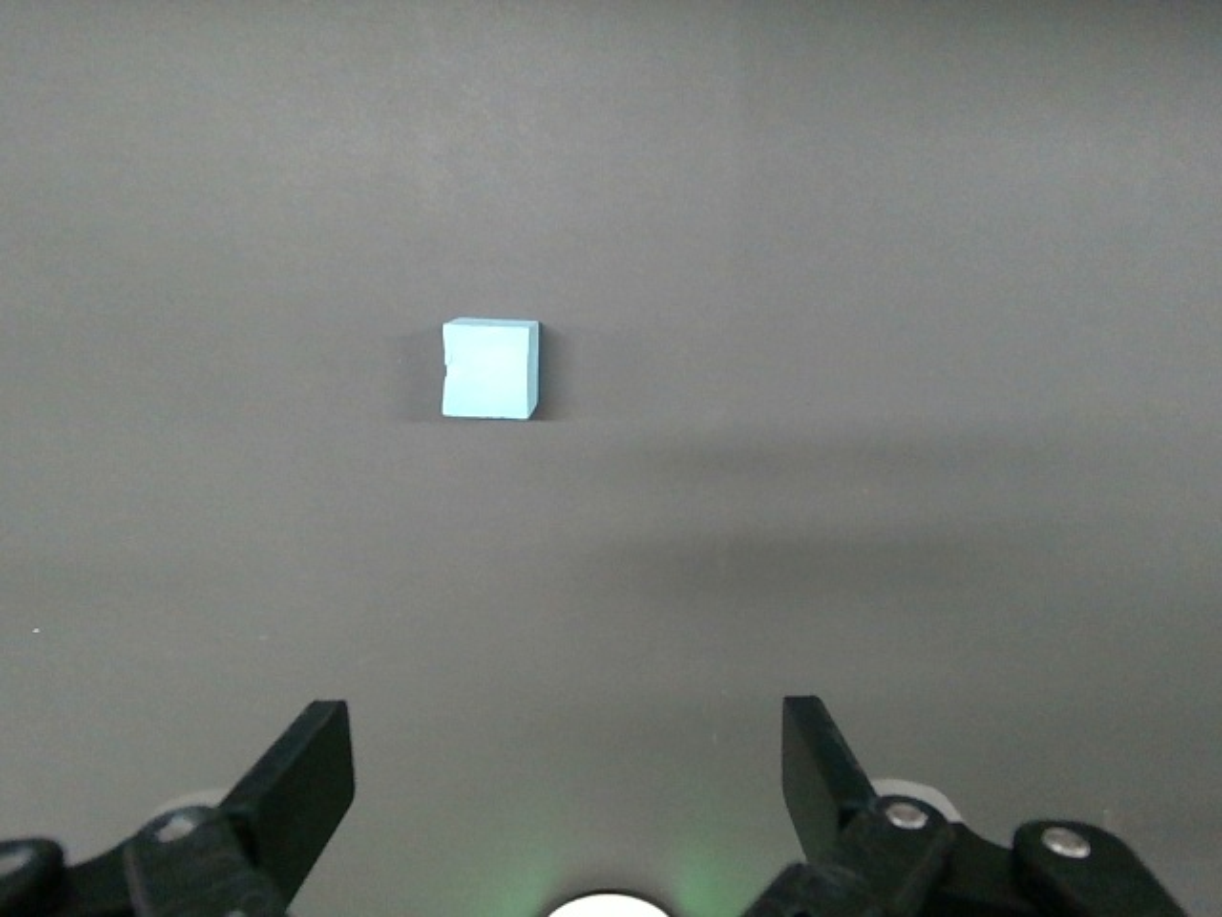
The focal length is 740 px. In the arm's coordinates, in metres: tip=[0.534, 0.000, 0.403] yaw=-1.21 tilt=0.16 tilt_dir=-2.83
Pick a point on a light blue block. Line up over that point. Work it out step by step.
Light blue block: pixel (489, 352)
Where the gripper would land: (606, 419)
Offset right in the picture ≈ -0.075 m
Offset up in the picture ≈ 0.057 m
Picture right, in the arm's axes = (cos(yaw), sin(yaw)) = (cos(-1.21), sin(-1.21)) = (0.353, -0.936)
Picture up, in the arm's axes = (-sin(yaw), cos(yaw)) = (0.936, 0.353)
Move = offset right × picture right + offset up × picture up = -0.075 × (0.353, -0.936) + 0.057 × (0.936, 0.353) = (0.027, 0.090) m
New position = tip + move = (0.534, 0.000) + (0.027, 0.090) = (0.561, 0.090) m
Length of the move = √(0.027² + 0.090²) = 0.094 m
Already lined up (within 0.02 m)? 0.094 ≥ 0.02, so no
